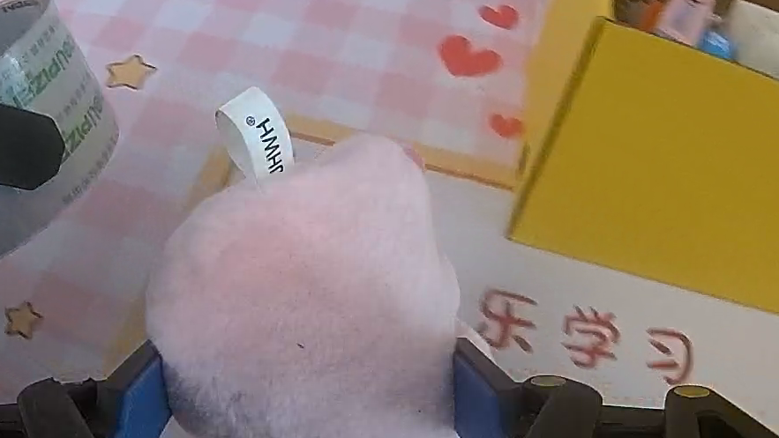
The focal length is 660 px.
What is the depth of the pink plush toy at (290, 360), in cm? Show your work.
Actual size: about 6.2 cm
Opposite edges: (169, 397), (458, 311)
Size in pixels = sqrt((458 - 169)^2 + (397 - 311)^2) = 302 px
Distance from the camera = focal length * actual size / size in pixels = 660 * 6.2 / 302 = 13.5 cm
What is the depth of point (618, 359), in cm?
24.0
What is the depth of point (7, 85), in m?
0.149
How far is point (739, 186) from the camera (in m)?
0.204
